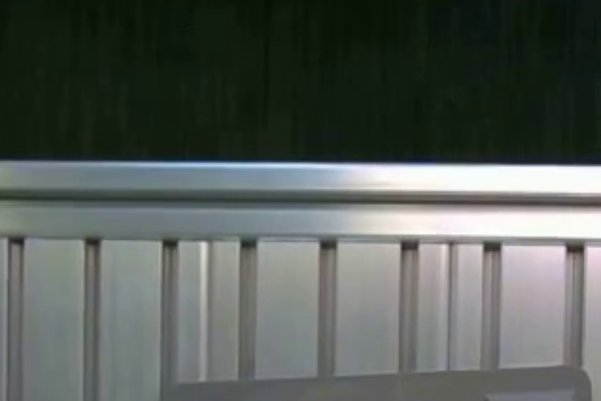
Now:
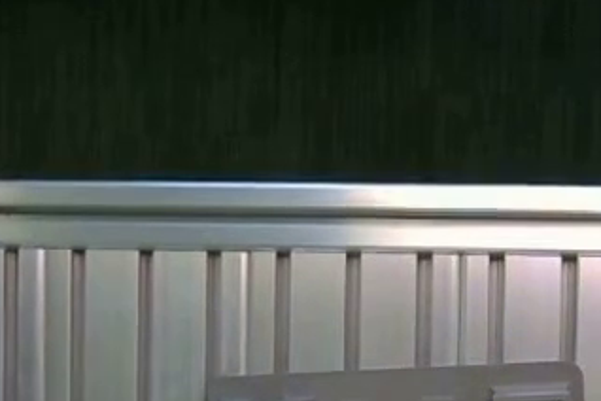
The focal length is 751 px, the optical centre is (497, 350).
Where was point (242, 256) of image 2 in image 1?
[202, 246]
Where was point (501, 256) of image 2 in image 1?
[497, 246]
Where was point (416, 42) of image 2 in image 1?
[411, 31]
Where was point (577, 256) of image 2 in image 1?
[584, 246]
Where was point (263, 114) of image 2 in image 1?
[252, 106]
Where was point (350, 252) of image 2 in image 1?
[324, 241]
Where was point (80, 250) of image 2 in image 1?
[18, 240]
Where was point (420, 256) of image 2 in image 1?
[404, 246]
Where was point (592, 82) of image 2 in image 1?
[595, 72]
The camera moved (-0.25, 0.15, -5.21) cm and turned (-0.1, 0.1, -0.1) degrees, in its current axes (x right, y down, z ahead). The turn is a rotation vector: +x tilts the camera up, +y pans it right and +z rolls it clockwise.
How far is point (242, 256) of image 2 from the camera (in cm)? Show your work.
In image 1: (202, 246)
Lens distortion: small
Without the rotation = (202, 246) rotated by (0.1, -0.1, 0.1) degrees = (201, 244)
Parallax in x = 201 - 242 = -41 px
Pixels from centre = 201 - 497 = -296 px
Depth = (focal length * move right - pixels from centre * move ahead) / parallax = (751 * (-0.25) - (-296) * (-5.21)) / (-41) = (-187.75 - 1542.16) / (-41) = -1729.91 / (-41) = 42.2 cm
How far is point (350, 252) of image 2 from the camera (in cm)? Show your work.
In image 1: (324, 241)
Lens distortion: small
Without the rotation = (324, 241) rotated by (0.1, -0.1, 0.1) degrees = (323, 239)
Parallax in x = 323 - 350 = -27 px
Pixels from centre = 323 - 497 = -174 px
Depth = (focal length * move right - pixels from centre * move ahead) / parallax = (751 * (-0.25) - (-174) * (-5.21)) / (-27) = (-187.75 - 906.54) / (-27) = -1094.29 / (-27) = 40.5 cm
